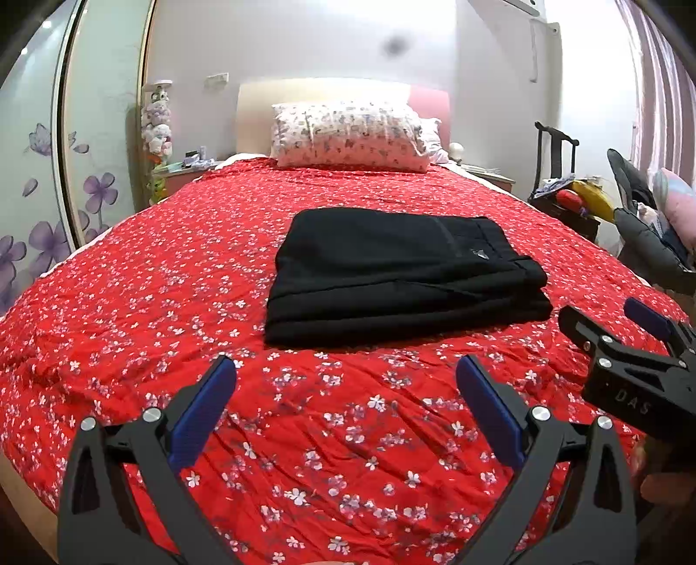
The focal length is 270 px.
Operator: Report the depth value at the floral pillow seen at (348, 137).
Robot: roughly 103.2 centimetres
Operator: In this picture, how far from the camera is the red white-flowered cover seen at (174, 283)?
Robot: roughly 29.6 centimetres
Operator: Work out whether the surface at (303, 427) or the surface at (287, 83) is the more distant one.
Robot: the surface at (287, 83)
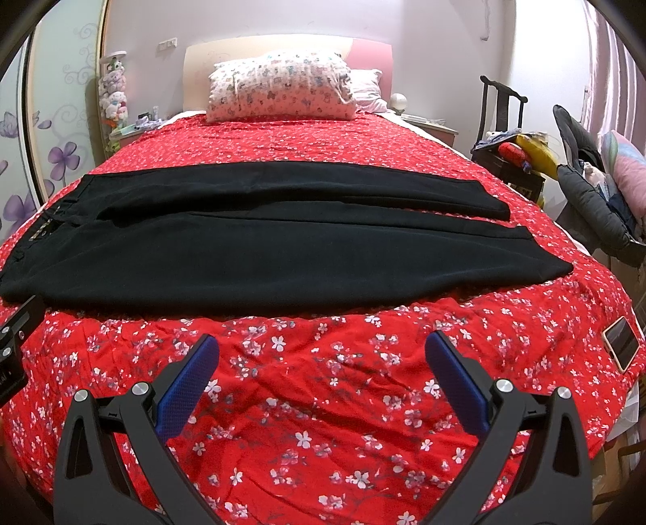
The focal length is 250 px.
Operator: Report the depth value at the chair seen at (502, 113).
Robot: roughly 118.9 centimetres
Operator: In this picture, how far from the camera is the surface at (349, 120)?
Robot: roughly 100.9 centimetres
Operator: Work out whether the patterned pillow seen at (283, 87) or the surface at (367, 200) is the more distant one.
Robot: the patterned pillow seen at (283, 87)
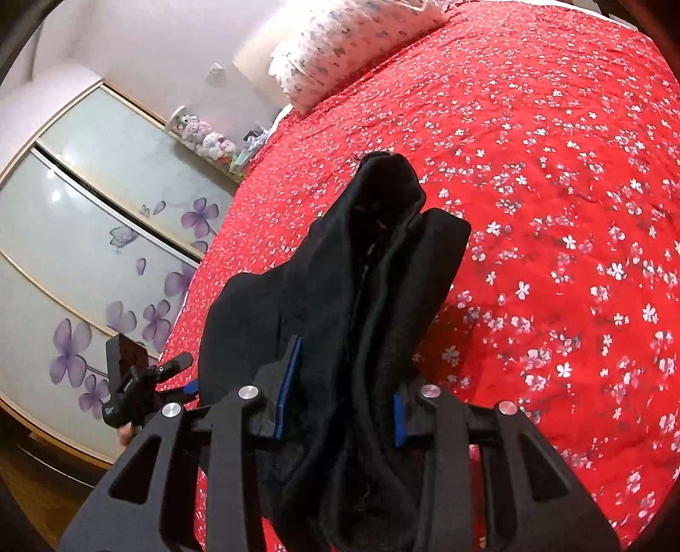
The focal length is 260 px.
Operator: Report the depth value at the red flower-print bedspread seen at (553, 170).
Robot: roughly 13.6 centimetres
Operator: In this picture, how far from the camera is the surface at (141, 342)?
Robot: roughly 134.1 centimetres
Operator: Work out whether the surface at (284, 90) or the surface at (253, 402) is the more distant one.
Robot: the surface at (284, 90)
